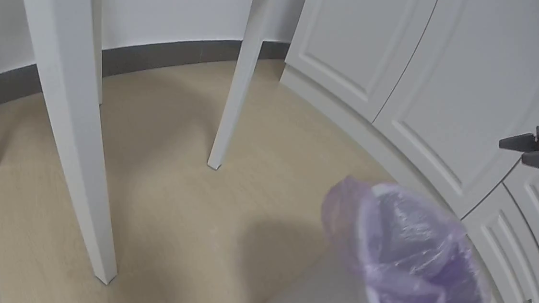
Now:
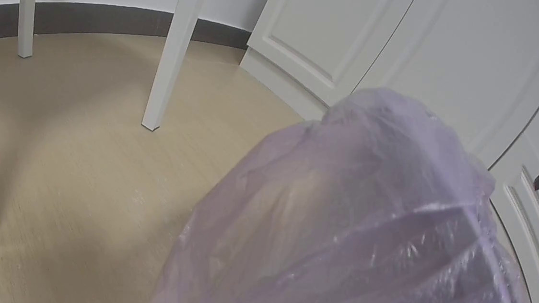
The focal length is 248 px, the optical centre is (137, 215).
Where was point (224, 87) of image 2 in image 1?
[269, 112]
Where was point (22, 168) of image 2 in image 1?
[126, 213]
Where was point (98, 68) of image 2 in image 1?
[161, 111]
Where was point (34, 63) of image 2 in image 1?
[106, 110]
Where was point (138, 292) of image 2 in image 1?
[222, 300]
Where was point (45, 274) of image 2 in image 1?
[159, 292]
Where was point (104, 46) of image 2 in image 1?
[159, 84]
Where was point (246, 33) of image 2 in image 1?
[282, 46]
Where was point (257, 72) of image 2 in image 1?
[296, 87]
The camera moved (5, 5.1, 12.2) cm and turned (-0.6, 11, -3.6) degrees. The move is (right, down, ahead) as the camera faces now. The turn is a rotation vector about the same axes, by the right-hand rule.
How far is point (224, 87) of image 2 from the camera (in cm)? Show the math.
Same point in image 1: (269, 112)
Lens distortion: too large to triangulate
Estimated depth ≈ 63.3 cm
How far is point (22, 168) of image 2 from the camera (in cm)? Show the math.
Same point in image 1: (126, 213)
Lens distortion: too large to triangulate
Estimated depth ≈ 31.0 cm
